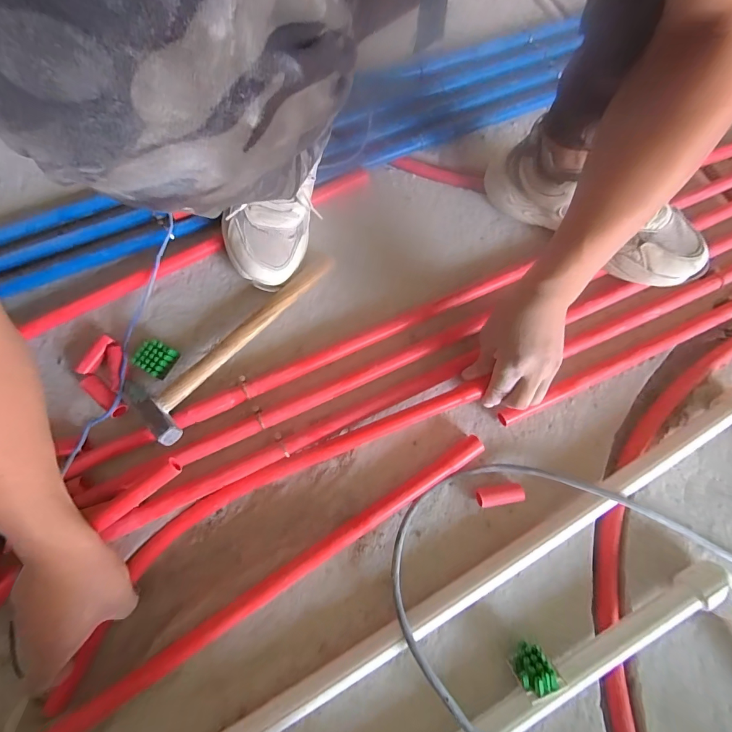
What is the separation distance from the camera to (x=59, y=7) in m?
0.087

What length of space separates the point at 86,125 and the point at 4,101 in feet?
0.066

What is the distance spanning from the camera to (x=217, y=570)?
41.5 cm

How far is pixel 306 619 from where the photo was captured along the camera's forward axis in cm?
38.9

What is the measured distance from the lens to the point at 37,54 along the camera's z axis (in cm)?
9.1

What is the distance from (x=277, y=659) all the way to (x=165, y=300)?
45.3 centimetres

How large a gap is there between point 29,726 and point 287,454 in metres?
0.358

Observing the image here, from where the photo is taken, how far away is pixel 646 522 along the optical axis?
0.431m

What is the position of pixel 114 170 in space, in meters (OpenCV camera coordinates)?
(-0.087, -0.068, 0.123)

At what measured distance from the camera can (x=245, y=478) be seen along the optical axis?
0.411m

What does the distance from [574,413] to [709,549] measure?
0.197m

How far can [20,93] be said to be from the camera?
0.320 ft

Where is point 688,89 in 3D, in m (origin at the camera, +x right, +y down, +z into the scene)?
(0.228, -0.196, 0.259)

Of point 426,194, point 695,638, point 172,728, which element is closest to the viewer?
point 172,728

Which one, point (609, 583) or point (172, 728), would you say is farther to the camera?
point (609, 583)

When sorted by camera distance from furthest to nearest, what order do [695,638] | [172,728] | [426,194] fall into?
[426,194] → [695,638] → [172,728]

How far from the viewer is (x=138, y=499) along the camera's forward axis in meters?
0.371

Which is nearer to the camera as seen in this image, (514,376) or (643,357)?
(514,376)

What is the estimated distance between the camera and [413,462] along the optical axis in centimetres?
43.9

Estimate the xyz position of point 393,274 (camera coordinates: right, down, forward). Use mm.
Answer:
(38, -130, 507)

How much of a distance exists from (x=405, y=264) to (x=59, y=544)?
0.482m

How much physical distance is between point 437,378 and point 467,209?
0.894 ft

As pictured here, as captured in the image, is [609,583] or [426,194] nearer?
[609,583]
